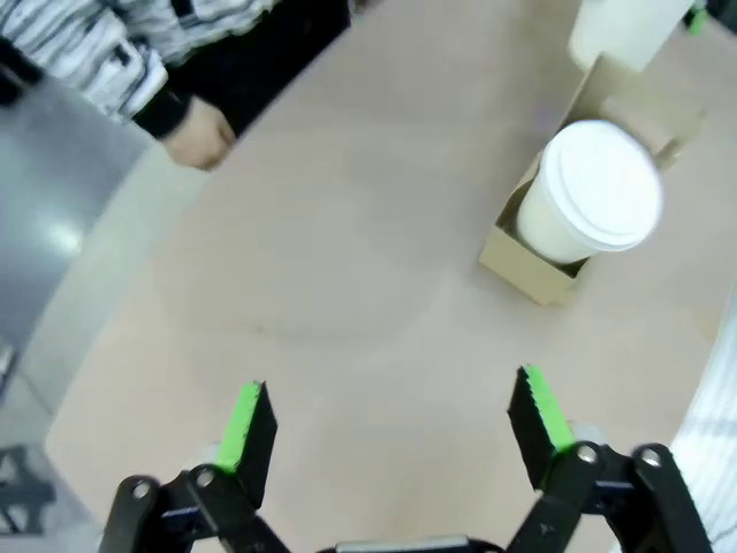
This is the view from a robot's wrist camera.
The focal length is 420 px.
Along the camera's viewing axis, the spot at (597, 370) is 364 millimeters out.
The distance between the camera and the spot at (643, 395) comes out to 349 millimeters.
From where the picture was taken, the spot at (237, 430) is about 112 millimeters away.
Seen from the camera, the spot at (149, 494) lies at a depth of 83 millimeters.
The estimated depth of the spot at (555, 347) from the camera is 375 millimeters.
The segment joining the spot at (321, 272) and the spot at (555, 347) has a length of 246 millimeters.
